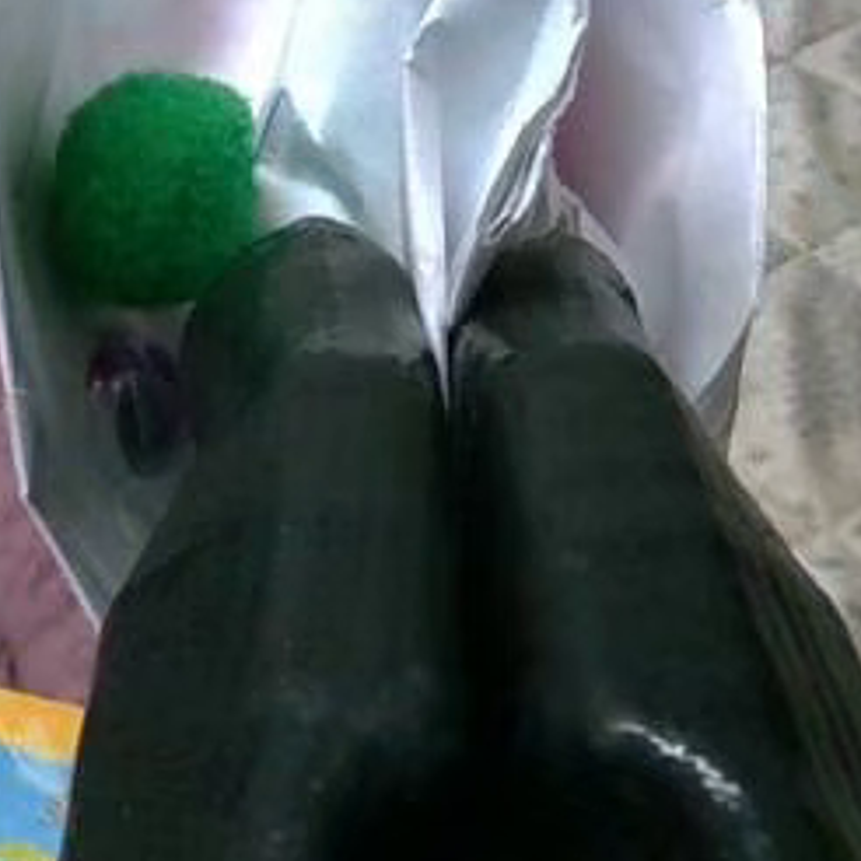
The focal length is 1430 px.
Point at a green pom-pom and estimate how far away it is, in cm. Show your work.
Location: (155, 155)
Opposite edges: (154, 75), (154, 302)
Size in pixels = 302 - 75 = 227 px
Physical size ≈ 1.7 cm
Distance = focal length · physical size / size in pixels = 1430 · 1.7 / 227 = 10.7 cm
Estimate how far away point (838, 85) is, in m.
0.662
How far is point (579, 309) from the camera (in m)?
0.082
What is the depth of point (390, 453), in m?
0.066
